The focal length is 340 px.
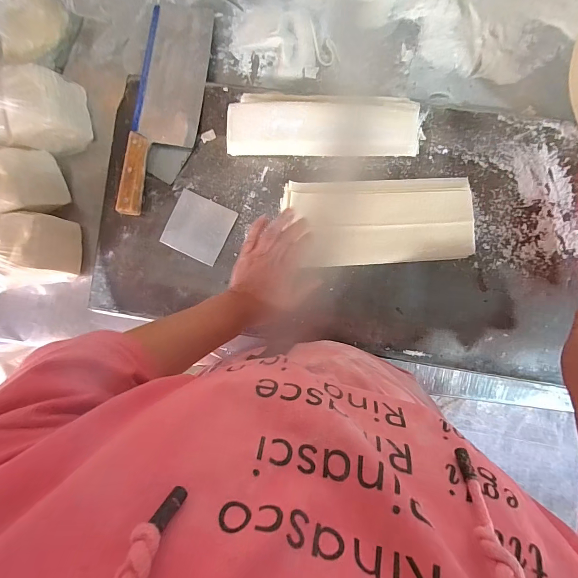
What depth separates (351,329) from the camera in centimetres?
48.5

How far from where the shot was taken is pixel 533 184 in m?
0.47

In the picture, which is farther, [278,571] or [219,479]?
[219,479]

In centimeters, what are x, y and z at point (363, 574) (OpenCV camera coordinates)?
(3.1, 12.0, 14.2)

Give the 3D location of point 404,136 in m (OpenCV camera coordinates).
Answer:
(0.151, -0.199, 0.440)

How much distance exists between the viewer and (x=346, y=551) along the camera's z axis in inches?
5.94

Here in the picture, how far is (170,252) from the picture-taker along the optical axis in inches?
19.36

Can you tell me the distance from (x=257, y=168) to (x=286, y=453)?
40.8cm

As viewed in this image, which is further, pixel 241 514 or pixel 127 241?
pixel 127 241

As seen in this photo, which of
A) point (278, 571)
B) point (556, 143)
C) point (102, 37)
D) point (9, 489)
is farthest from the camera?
point (102, 37)

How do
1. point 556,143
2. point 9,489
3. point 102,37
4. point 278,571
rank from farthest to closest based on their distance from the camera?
point 102,37 → point 556,143 → point 9,489 → point 278,571

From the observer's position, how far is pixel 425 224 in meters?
0.46

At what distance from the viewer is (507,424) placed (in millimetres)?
1362

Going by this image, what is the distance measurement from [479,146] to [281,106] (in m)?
0.28

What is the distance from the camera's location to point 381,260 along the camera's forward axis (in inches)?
18.66

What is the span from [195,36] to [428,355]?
57.9 cm

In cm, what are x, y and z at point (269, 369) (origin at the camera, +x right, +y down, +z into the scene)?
(-1.3, 5.5, 22.8)

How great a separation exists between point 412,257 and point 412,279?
3.1cm

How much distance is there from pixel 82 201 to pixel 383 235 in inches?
18.45

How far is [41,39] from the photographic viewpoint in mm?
513

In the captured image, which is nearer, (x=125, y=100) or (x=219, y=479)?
(x=219, y=479)

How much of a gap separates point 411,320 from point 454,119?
0.29 meters

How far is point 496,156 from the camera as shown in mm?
469
